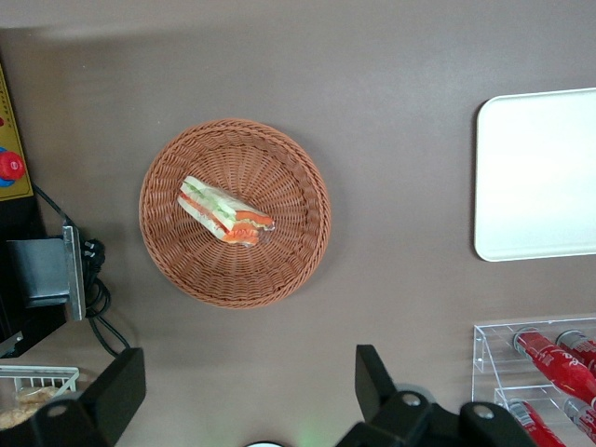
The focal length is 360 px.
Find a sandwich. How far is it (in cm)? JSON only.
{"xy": [224, 210], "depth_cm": 50.9}
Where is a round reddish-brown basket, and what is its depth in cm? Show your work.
Pixel: (280, 186)
Edges: (139, 214), (331, 214)
Size in pixels = 331 - 139 = 192 px
Physical size ≈ 29.5 cm
Depth = focal length · physical size / size in pixels = 360 · 29.5 / 192 = 55.3 cm
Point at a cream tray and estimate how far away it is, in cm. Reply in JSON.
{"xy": [540, 178], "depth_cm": 58.2}
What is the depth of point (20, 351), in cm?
55.1
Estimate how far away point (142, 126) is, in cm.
57.7
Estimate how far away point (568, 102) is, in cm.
55.7
